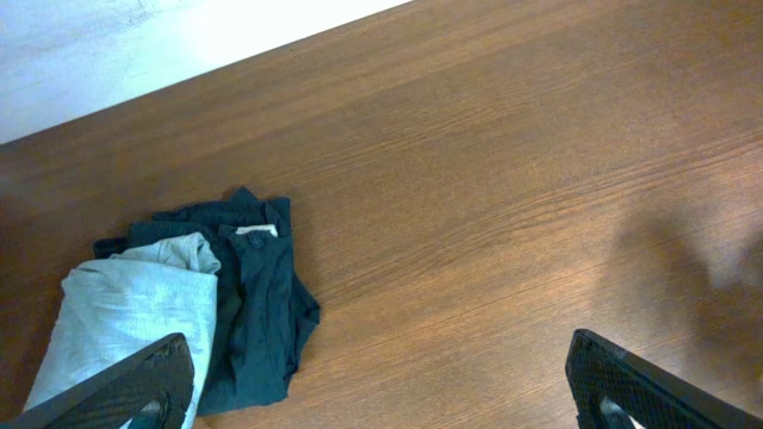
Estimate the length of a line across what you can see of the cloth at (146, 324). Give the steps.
Actual size ≈ 16.7 cm
Opposite edges: (59, 314), (212, 333)
Size in the image = sqrt((212 - 59)^2 + (333 - 314)^2) = 154 px
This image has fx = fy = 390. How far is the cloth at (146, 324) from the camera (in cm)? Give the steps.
Depth = focal length * actual size / size in the image = 390 * 16.7 / 154 = 42.3 cm
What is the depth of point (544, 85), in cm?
55.2
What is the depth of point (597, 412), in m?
0.08
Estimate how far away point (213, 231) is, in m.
0.49
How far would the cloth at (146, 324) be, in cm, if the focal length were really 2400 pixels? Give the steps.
Depth = focal length * actual size / size in the image = 2400 * 16.7 / 154 = 260.3 cm
